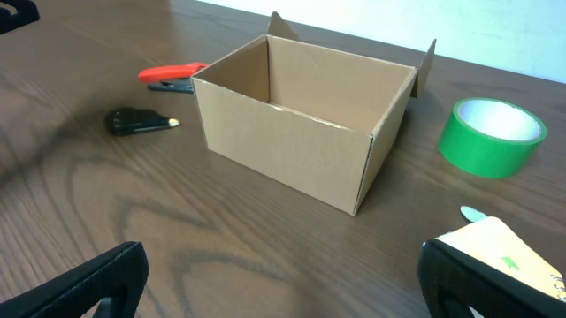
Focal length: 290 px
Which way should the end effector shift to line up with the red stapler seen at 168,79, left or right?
left
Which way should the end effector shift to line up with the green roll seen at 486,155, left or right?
right
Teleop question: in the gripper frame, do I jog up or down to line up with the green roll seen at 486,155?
down
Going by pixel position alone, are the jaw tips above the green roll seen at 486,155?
no
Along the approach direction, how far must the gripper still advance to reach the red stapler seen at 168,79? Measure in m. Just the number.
0.380
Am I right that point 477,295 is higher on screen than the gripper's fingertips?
no
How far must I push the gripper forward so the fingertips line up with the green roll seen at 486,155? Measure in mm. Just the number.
201
